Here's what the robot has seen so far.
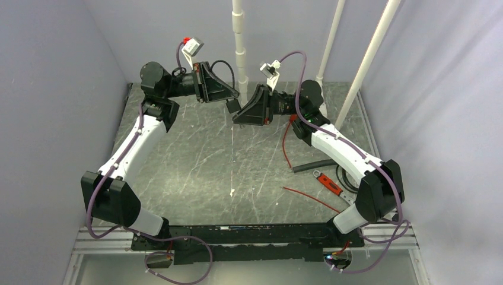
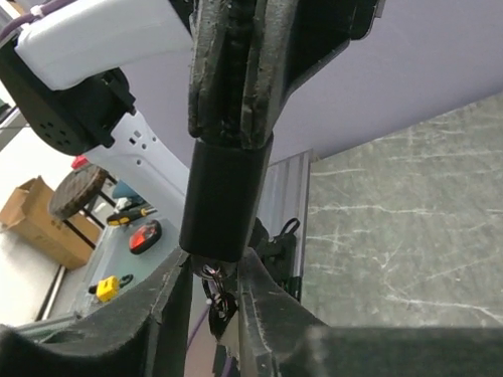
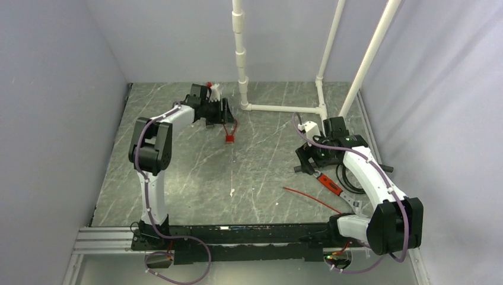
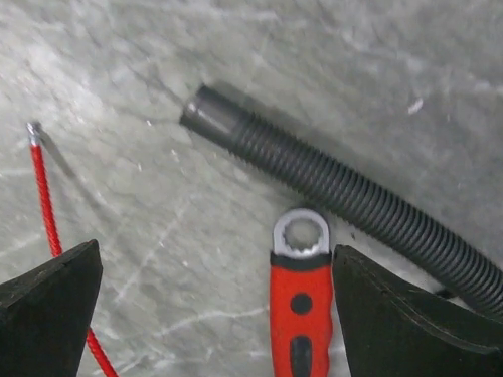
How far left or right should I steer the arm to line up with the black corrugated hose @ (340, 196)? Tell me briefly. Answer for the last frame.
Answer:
Best guess: 58 mm to the right.
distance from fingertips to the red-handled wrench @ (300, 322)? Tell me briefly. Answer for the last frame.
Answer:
121 mm.
